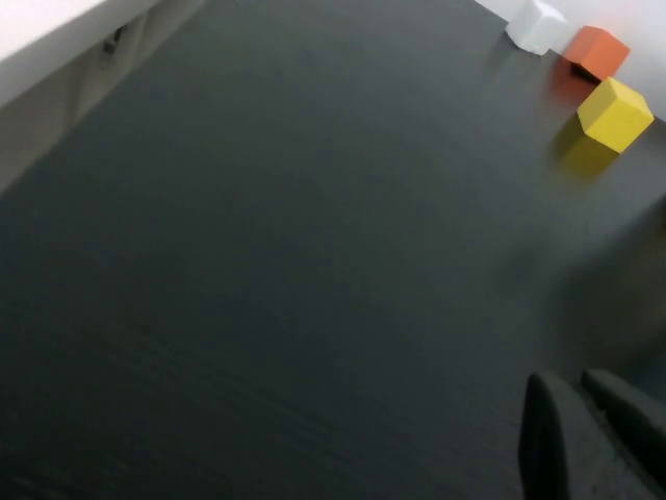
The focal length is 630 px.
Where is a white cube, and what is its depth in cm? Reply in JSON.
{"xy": [538, 25], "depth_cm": 55.3}
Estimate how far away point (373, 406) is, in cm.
20.4
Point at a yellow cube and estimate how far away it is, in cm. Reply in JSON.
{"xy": [614, 114], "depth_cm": 48.4}
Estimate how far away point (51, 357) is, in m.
0.164
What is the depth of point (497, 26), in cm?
59.0
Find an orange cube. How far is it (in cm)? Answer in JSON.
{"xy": [595, 50], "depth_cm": 59.8}
